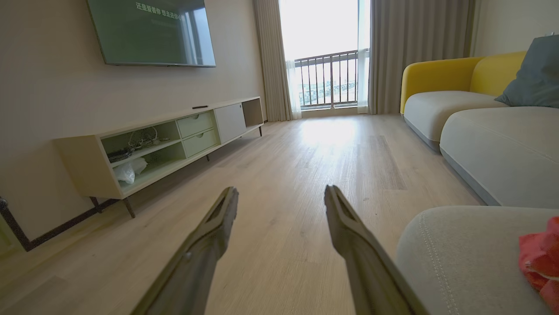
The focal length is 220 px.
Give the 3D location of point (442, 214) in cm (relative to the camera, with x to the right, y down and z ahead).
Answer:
(31.1, 10.8, 40.8)

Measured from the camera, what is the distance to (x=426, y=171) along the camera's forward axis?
50.82 inches

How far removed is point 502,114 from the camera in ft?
3.266

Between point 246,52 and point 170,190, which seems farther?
point 246,52

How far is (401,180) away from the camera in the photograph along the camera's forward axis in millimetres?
1240

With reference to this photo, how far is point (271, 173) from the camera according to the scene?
5.205ft

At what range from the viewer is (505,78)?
1511mm

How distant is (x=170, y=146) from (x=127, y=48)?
69.4 cm

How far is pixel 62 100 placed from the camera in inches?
45.18

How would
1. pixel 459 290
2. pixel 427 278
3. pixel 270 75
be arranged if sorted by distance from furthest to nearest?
pixel 270 75 > pixel 427 278 > pixel 459 290

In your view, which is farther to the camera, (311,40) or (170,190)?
(311,40)

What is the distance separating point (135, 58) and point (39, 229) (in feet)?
3.770

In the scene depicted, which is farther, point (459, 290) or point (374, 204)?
point (374, 204)

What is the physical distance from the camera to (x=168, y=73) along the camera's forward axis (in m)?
1.794

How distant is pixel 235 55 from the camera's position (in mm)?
2739

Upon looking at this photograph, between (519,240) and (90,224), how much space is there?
174.5cm

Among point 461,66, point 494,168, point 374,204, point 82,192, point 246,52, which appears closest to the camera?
point 494,168

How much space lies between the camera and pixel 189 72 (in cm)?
202.0

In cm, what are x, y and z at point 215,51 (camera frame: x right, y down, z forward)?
(-69.4, -115.1, 235.1)

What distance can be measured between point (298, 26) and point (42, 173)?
3358 mm

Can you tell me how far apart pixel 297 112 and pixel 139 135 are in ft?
8.294

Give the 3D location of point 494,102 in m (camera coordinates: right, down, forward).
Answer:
(1.343, -0.341, 1.300)

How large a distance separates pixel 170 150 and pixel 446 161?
1.867 metres
